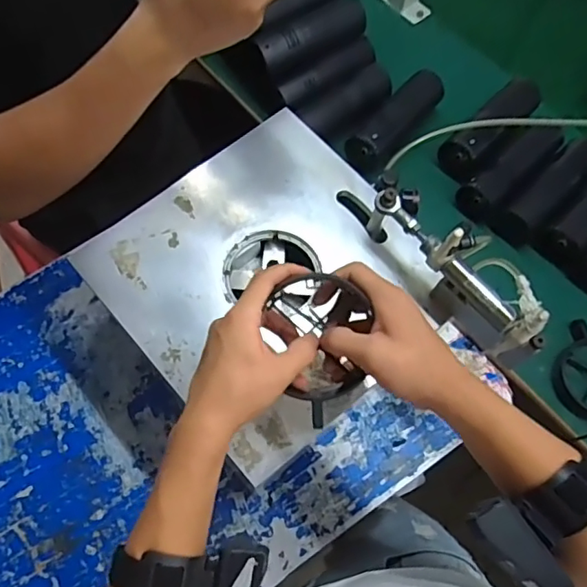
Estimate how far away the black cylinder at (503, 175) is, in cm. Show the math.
Edge pixels: (463, 214), (557, 128)
True size ≈ 17.1 cm
Apparent size = √((557 - 463)² + (214 - 128)²) = 127 px
Focal length ≈ 540 px
Distance = focal length · true size / apparent size = 540 · 17.1 / 127 = 72.7 cm
